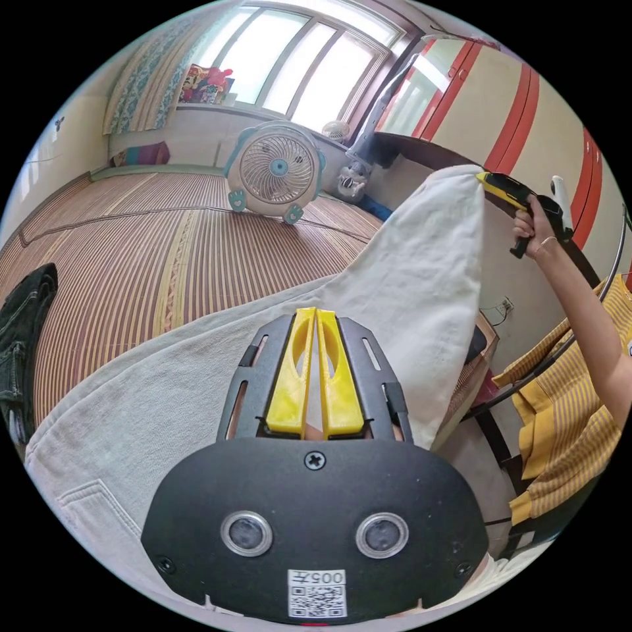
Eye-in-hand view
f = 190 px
- the point at (224, 221) distance from viewpoint (millimetres): 442
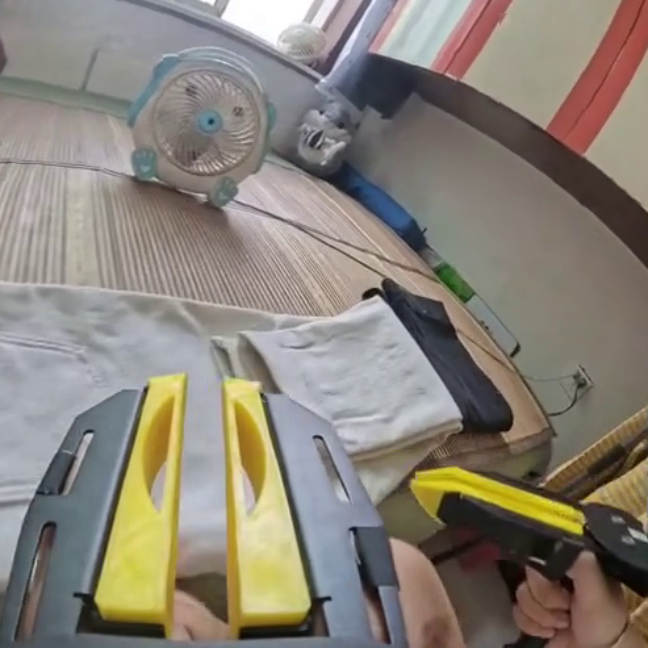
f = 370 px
- the point at (57, 324) distance from viewpoint (millimetres): 300
